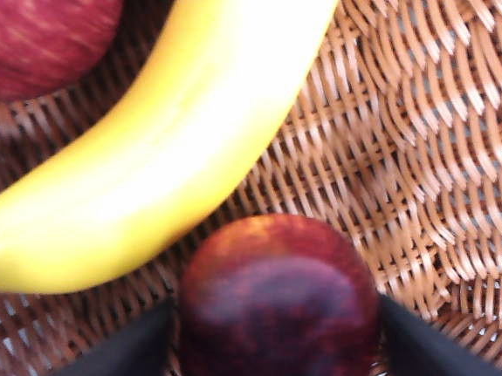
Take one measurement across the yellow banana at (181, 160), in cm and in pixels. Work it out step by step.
Real span ≈ 3.9 cm
Endpoints: (118, 102), (224, 200)
Apparent span = √((224 - 118)² + (200 - 102)²) = 144 px
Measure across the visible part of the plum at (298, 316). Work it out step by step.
Real span ≈ 4.9 cm
Endpoints: (180, 316), (377, 316)
Apparent span = 377 - 180 = 197 px
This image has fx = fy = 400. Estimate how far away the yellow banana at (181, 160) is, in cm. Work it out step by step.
Distance = focal length · real span / apparent span = 400 · 3.9 / 144 = 10.8 cm
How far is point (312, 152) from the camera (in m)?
0.150
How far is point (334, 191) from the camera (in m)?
0.154
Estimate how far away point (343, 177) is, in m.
0.153
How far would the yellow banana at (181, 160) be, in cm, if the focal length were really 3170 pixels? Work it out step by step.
Distance = focal length · real span / apparent span = 3170 · 3.9 / 144 = 85.9 cm
